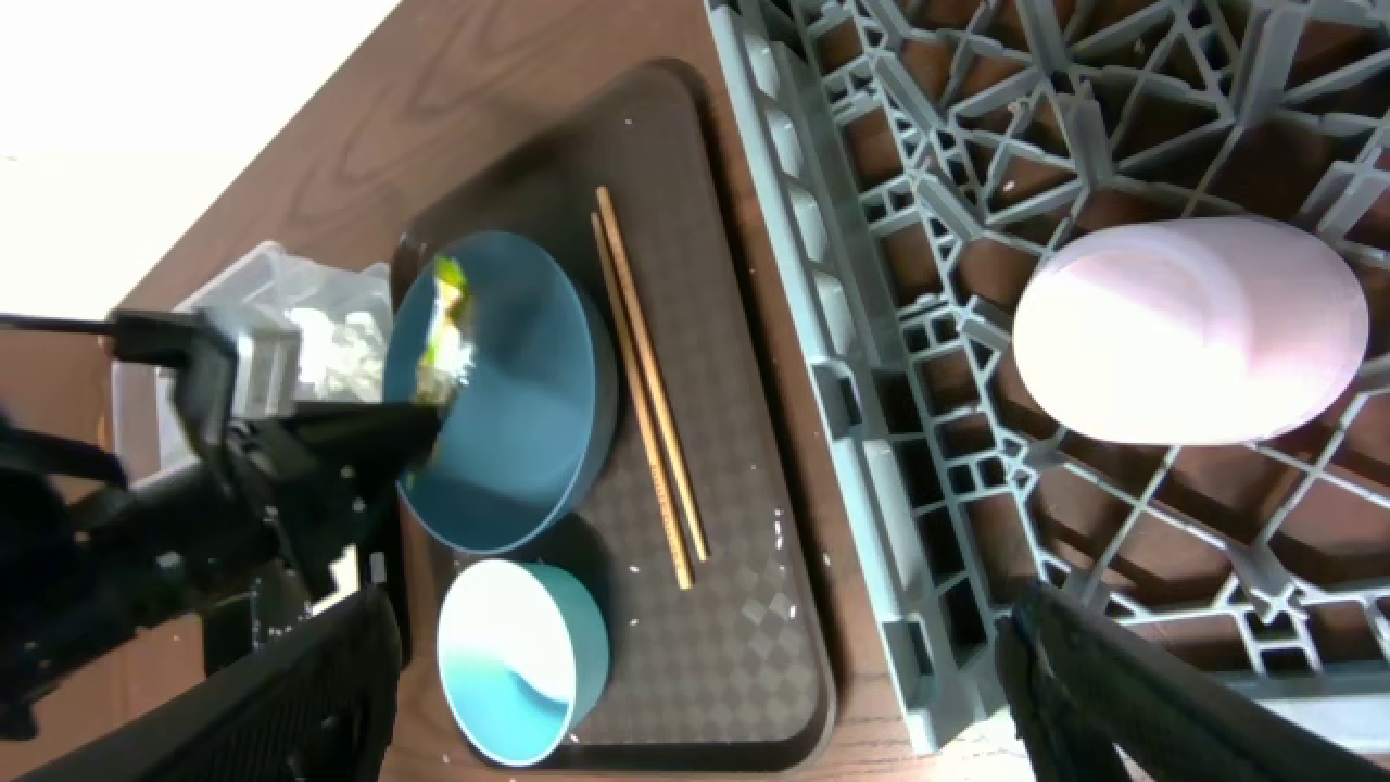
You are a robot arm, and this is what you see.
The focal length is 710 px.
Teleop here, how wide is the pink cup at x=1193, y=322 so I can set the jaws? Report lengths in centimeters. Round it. About 6 centimeters
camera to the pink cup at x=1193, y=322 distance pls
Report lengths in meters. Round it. About 0.17 meters
